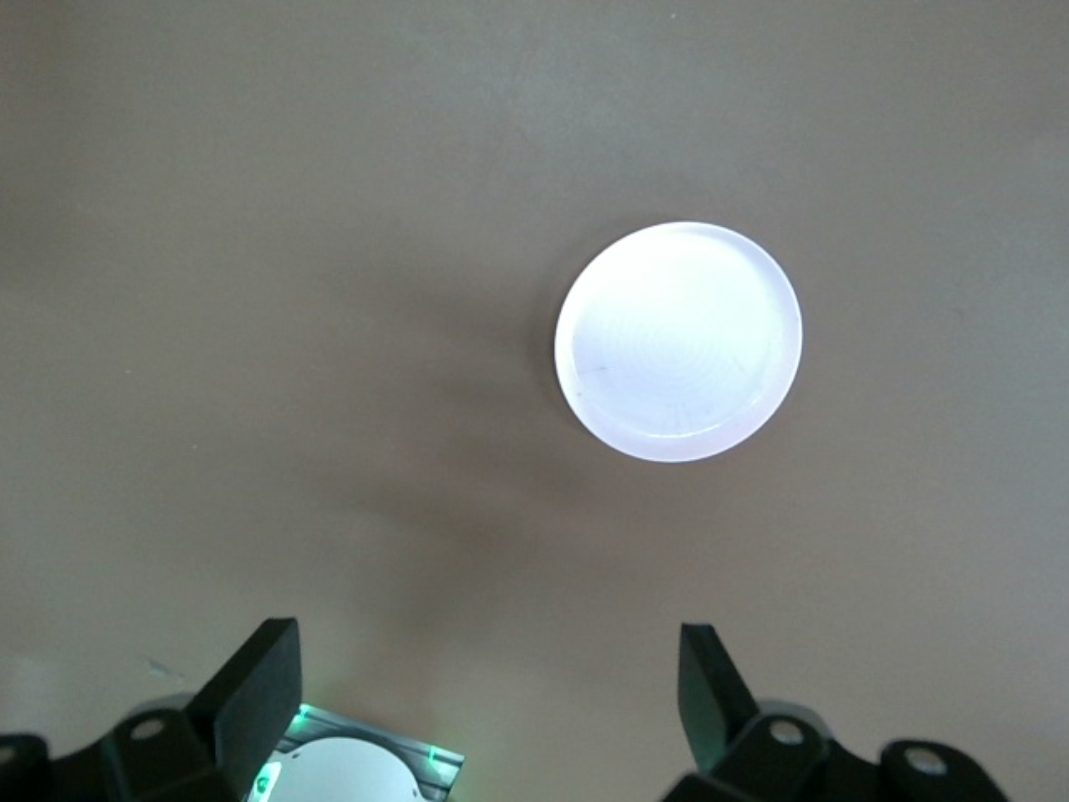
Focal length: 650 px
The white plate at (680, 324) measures 7.3 inches across.
